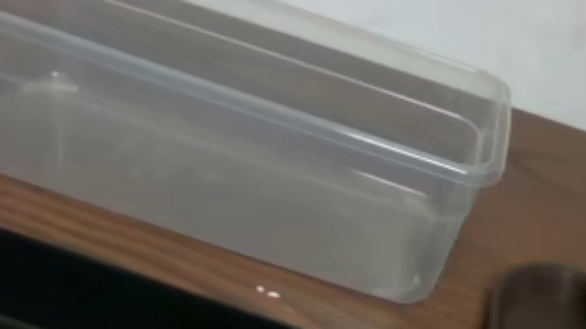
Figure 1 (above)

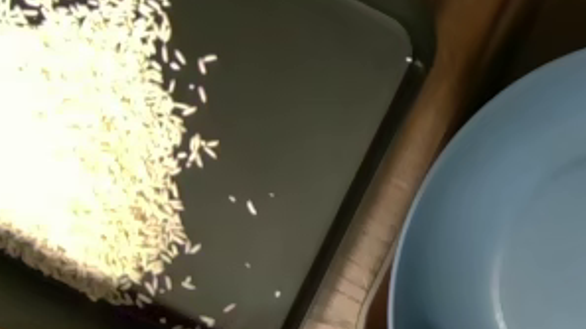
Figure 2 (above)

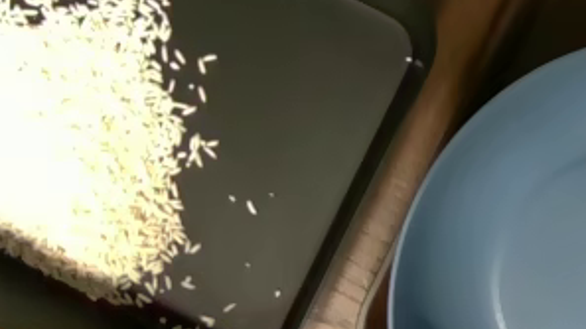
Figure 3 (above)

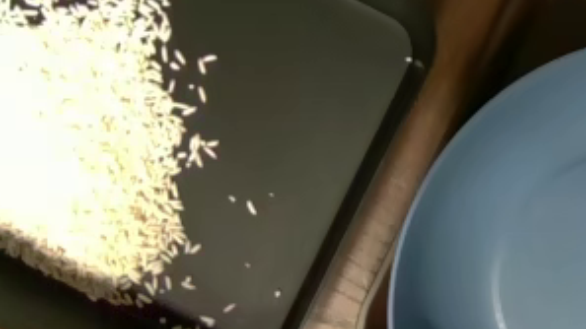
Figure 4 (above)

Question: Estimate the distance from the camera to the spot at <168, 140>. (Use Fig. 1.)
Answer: About 335 mm.

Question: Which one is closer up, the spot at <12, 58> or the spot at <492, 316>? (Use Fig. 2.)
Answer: Should be the spot at <492, 316>.

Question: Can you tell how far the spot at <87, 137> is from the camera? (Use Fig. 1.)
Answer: Around 350 mm.

